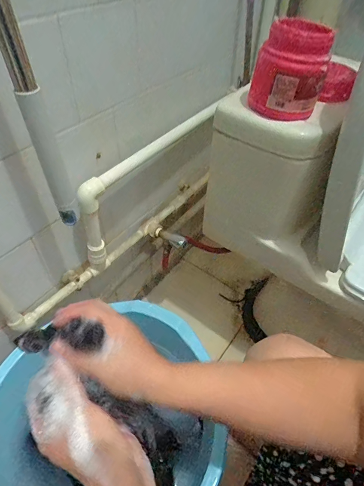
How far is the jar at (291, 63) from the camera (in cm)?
45.0
